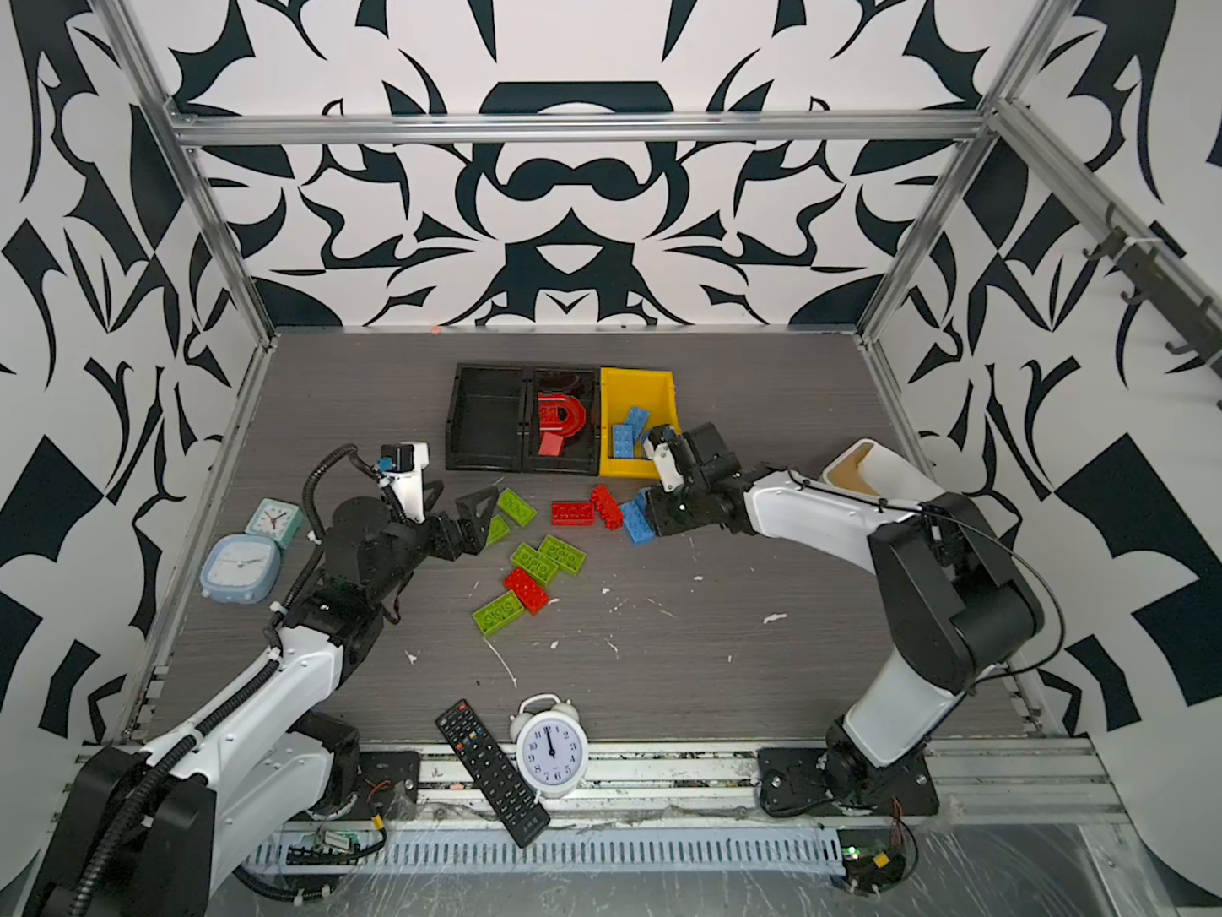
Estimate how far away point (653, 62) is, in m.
0.903
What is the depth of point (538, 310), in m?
1.259
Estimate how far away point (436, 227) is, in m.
1.117
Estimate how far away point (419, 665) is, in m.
0.850
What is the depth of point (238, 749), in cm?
47.2
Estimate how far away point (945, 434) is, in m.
1.067
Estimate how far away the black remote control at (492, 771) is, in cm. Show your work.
Real size ≈ 17.6 cm
Edges: (446, 706), (537, 836)
Size in pixels = √((537 − 446)² + (836 − 706)²) = 159 px
Focal length ≈ 640 px
Depth = focal length × real size / size in pixels = 640 × 17.6 / 159 = 70.8 cm
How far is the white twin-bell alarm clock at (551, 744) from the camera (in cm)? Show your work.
Real size ≈ 8.8 cm
Edges: (515, 753), (587, 735)
Size in pixels = √((587 − 515)² + (753 − 735)²) = 74 px
Depth = focal length × real size / size in pixels = 640 × 8.8 / 74 = 76.1 cm
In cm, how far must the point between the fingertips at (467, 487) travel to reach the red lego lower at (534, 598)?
19.3
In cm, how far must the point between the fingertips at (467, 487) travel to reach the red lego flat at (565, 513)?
20.9
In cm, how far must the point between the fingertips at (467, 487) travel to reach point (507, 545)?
16.1
